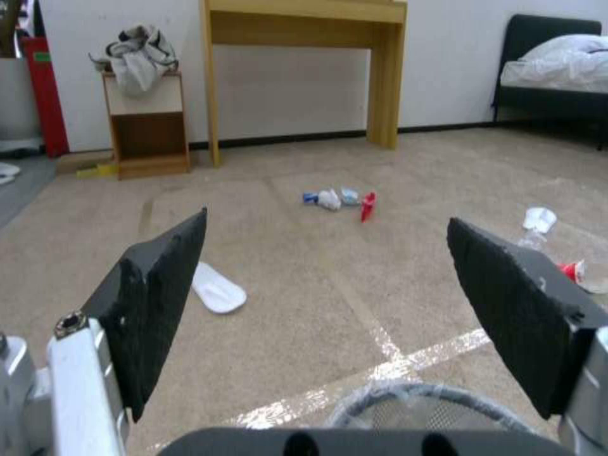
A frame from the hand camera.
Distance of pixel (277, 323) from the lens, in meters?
about 0.80 m
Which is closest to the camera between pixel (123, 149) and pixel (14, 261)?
pixel (14, 261)
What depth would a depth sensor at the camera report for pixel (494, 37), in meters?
about 2.99 m
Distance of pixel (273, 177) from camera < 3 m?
yes
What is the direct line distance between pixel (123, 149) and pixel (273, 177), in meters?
about 0.95 m
